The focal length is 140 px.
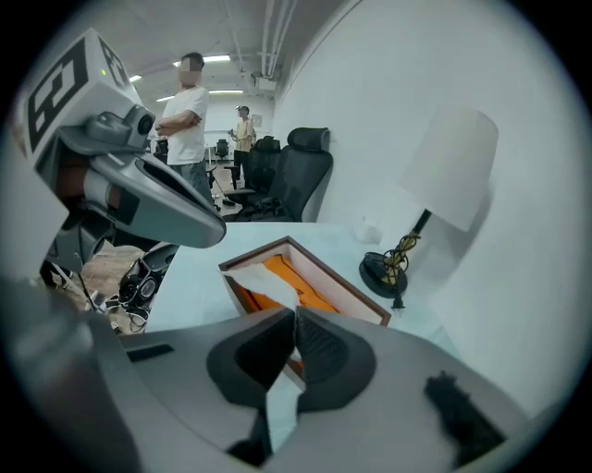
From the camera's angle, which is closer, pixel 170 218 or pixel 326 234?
pixel 170 218

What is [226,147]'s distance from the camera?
4.086 meters

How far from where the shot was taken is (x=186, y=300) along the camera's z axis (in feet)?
0.659

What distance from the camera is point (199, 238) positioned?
0.280 ft

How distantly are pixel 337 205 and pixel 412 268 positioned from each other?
1.577ft

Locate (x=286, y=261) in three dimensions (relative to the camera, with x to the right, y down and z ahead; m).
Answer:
(-0.018, 0.043, 0.223)

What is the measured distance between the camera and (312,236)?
42.1cm

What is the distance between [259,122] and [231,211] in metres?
3.854

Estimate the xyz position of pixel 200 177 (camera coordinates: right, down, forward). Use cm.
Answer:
(-76.9, -45.8, 93.1)

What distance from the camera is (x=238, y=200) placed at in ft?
3.508

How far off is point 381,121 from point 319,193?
0.576 meters

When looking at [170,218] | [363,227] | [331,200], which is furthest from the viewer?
[331,200]

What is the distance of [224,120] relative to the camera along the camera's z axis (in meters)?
3.519

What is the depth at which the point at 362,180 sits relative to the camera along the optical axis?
0.523 metres

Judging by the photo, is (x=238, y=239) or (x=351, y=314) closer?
(x=351, y=314)

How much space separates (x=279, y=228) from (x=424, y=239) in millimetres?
411

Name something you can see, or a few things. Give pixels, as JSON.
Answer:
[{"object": "white tissue", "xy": [264, 275]}]

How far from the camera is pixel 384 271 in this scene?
0.282 m
